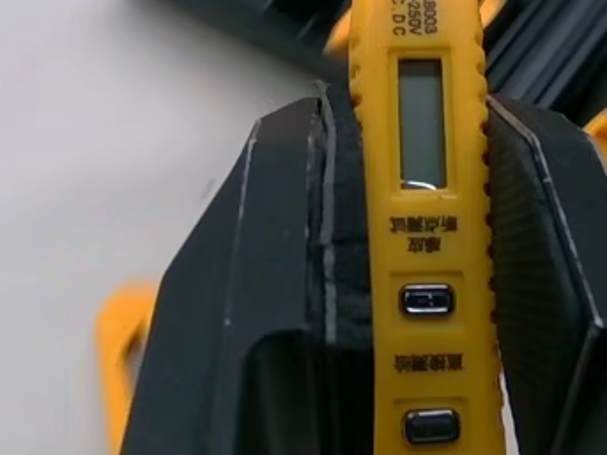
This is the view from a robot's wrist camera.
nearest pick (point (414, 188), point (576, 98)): point (414, 188)
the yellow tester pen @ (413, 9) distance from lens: 3.1 inches
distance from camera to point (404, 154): 3.0 inches
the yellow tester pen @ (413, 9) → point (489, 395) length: 1.7 inches
